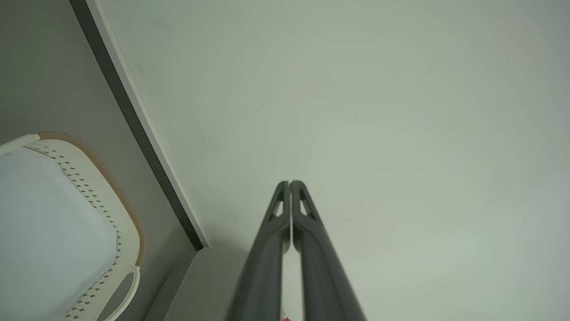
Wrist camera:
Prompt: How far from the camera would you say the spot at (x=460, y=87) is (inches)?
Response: 19.2in

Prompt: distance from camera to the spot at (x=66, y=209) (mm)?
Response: 364mm

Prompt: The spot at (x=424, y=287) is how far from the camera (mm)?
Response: 904mm

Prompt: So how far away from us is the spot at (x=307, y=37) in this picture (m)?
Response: 0.462m

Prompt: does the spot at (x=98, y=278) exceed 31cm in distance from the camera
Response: yes

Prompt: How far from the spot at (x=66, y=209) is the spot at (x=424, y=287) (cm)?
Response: 120.1cm

